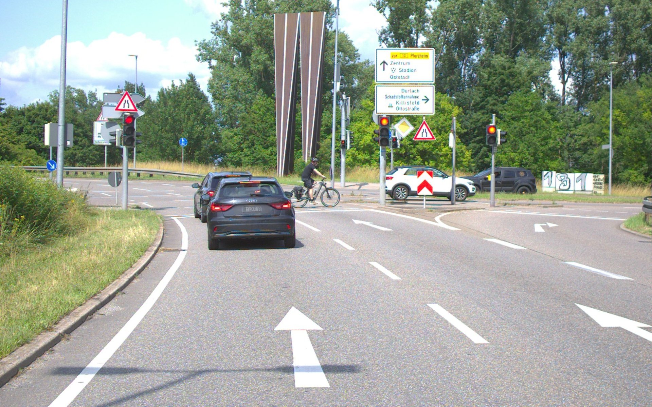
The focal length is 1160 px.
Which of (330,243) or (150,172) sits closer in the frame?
(330,243)

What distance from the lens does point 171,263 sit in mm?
19179

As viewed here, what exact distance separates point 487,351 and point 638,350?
138 cm

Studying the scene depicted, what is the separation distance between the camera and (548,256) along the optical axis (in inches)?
807

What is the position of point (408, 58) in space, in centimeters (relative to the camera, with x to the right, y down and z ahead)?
(314, -519, 4328)

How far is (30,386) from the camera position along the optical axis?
8182mm

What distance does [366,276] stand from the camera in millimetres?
16699

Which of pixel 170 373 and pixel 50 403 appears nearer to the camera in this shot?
pixel 50 403

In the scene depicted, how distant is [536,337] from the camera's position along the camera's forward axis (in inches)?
421

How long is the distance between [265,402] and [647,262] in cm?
1362

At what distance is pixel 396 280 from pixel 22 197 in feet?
22.1

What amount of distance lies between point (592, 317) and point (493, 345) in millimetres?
2296

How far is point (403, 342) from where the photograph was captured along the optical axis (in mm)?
10454

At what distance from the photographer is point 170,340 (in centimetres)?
1054

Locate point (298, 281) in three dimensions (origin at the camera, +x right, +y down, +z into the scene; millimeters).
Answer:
(-346, 1124, 16078)

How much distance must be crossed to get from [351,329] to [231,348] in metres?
1.48

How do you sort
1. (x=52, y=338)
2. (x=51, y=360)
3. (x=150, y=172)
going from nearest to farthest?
(x=51, y=360)
(x=52, y=338)
(x=150, y=172)

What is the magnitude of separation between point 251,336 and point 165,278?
6.05 metres

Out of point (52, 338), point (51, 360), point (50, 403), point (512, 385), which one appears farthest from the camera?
point (52, 338)

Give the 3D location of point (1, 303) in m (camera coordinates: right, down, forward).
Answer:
(-3.14, 1.01, 11.32)

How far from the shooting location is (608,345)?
403 inches

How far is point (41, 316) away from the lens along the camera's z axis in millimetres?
10899

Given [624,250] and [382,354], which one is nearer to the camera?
[382,354]
